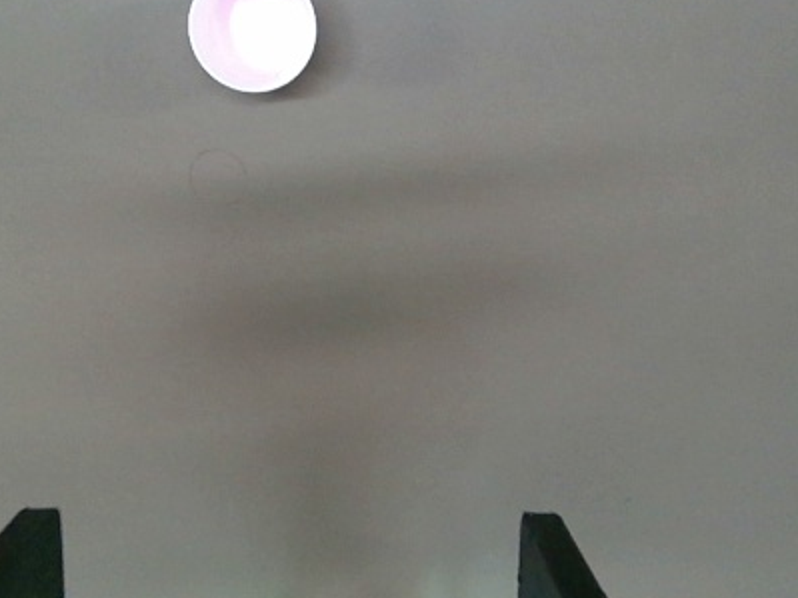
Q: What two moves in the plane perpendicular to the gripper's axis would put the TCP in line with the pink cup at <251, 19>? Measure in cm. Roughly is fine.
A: The gripper should go 5 cm to the left and 18 cm up.
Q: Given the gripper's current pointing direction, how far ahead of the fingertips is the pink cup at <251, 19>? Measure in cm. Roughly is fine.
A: 37 cm in the pointing direction.
